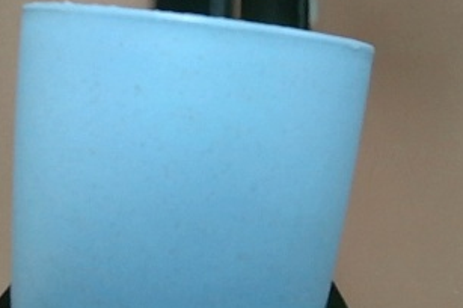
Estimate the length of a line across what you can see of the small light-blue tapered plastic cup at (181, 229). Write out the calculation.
Physical span ~ 7.5 cm
Endpoints: (14, 216), (339, 242)
Span in pixels = sqrt((339 - 14)**2 + (242 - 216)**2) = 326 px
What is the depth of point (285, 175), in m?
0.12
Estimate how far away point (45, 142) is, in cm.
12.5
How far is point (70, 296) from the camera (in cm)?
12.2
